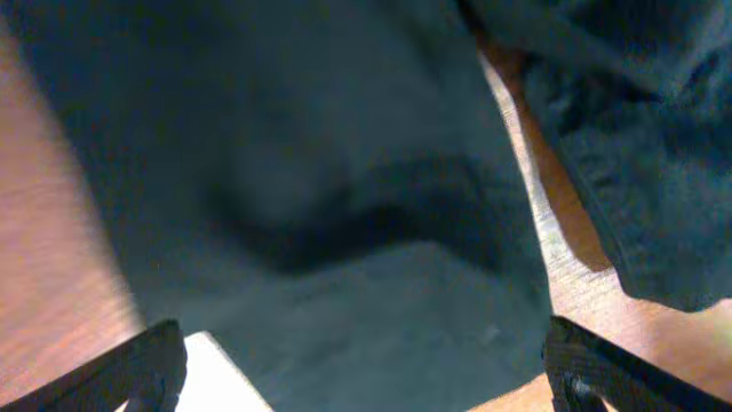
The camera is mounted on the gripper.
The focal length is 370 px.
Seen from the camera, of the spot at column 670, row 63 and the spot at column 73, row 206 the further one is the spot at column 73, row 206.
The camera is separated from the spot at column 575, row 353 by 8.1 cm.
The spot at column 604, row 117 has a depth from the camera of 16.9 cm.
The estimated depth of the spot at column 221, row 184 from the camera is 18.0 cm.
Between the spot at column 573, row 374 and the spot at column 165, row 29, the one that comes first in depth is the spot at column 573, row 374.
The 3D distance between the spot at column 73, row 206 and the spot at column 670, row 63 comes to 26.4 cm.
